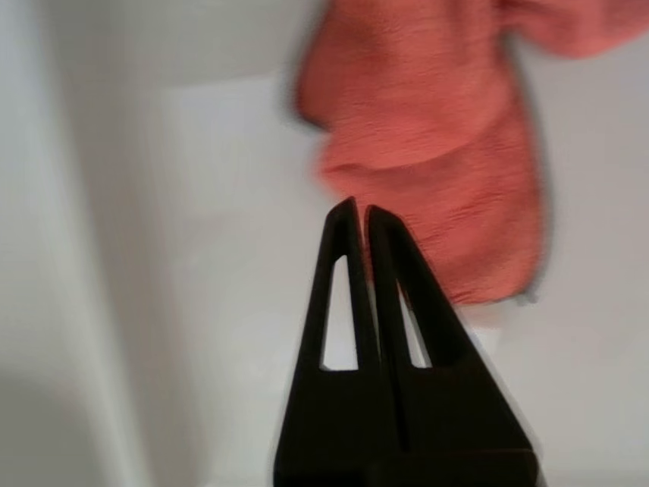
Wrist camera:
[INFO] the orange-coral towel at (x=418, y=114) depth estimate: 19.0 cm
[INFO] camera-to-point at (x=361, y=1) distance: 19.1 cm
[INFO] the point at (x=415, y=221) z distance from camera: 20.2 cm
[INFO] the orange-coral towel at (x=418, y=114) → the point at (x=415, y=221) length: 4.3 cm
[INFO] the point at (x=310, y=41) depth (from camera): 20.8 cm
